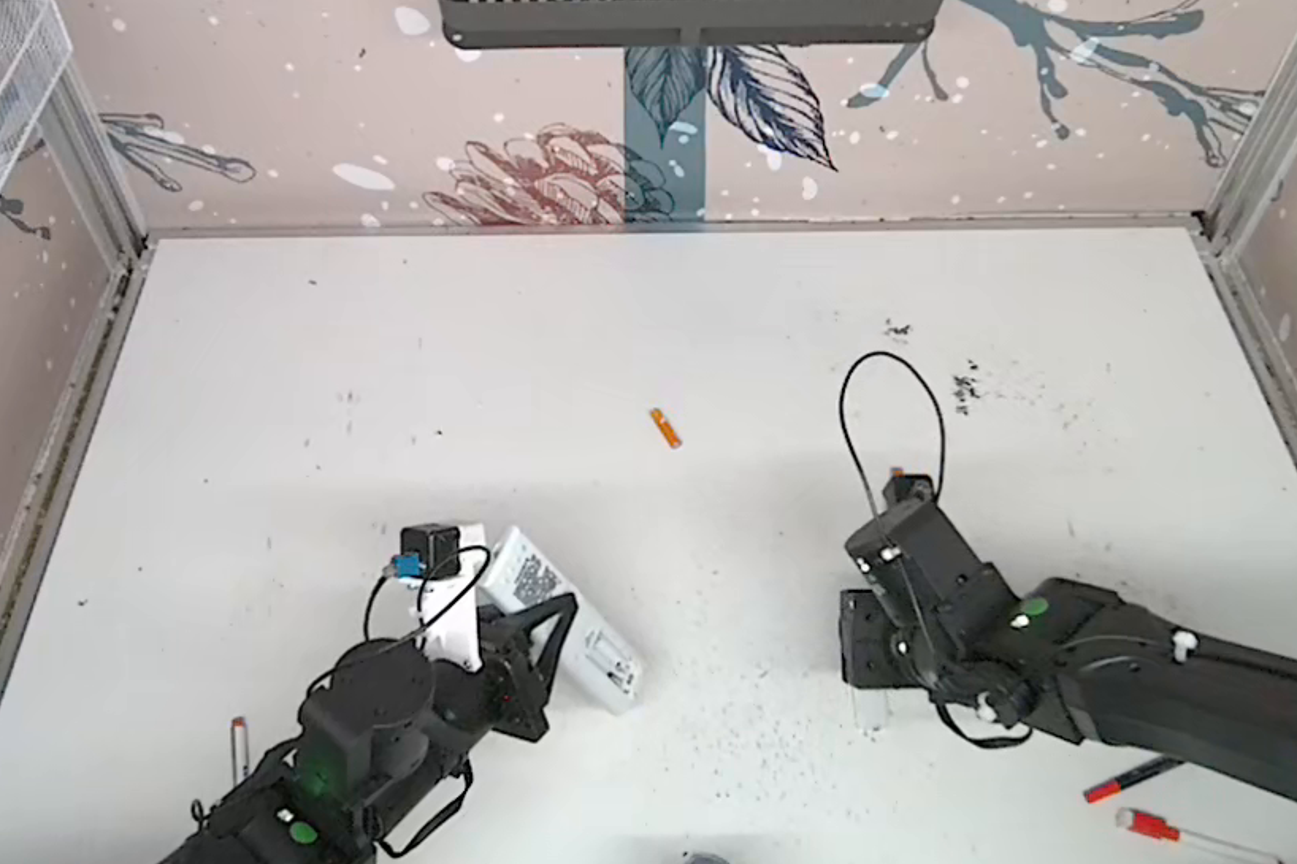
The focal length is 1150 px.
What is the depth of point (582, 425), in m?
1.09
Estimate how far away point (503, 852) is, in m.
0.85
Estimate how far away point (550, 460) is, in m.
1.06
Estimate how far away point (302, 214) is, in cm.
129.5
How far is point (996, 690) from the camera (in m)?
0.63
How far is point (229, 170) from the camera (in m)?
1.25
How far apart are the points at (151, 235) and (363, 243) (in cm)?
23.9
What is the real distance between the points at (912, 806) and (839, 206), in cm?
64.2
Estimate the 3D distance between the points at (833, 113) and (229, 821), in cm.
87.0
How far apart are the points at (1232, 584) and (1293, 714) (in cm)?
50.9
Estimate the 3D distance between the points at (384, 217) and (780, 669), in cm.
67.2
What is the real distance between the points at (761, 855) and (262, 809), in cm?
37.5
